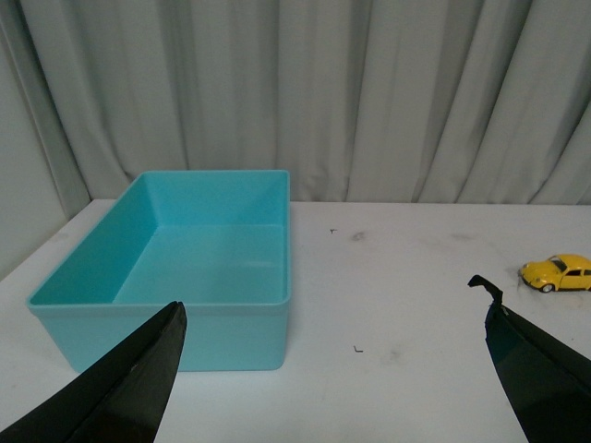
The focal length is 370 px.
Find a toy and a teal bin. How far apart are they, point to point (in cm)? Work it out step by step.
Toy: pixel (565, 271), depth ≈ 46.8 cm
Teal bin: pixel (120, 268), depth ≈ 49.2 cm
Difference across the image ≈ 58.1 cm
Depth difference = 49.2 - 46.8 = 2.4 cm
Straight-line distance = √(difference across the image² + depth difference²) = √(58.1² + 2.4²) = 58.1 cm
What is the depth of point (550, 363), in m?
0.077
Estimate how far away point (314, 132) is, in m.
0.602
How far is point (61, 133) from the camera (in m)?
0.611
